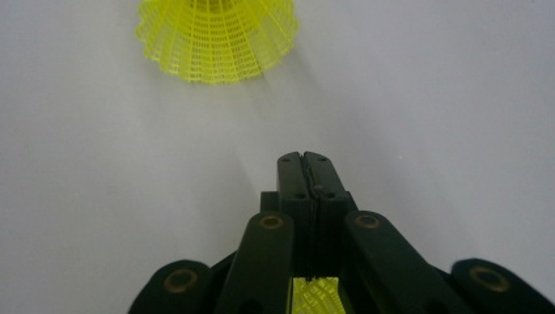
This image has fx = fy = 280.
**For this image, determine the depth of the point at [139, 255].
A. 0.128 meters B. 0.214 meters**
A. 0.128 meters

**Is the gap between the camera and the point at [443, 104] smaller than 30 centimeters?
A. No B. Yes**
B. Yes

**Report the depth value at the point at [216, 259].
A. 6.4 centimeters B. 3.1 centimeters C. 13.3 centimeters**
C. 13.3 centimeters

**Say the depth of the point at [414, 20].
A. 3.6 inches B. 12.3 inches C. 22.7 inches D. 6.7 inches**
D. 6.7 inches

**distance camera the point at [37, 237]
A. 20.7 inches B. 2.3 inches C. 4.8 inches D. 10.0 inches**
C. 4.8 inches

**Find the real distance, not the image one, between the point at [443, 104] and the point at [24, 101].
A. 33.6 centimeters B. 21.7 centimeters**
B. 21.7 centimeters

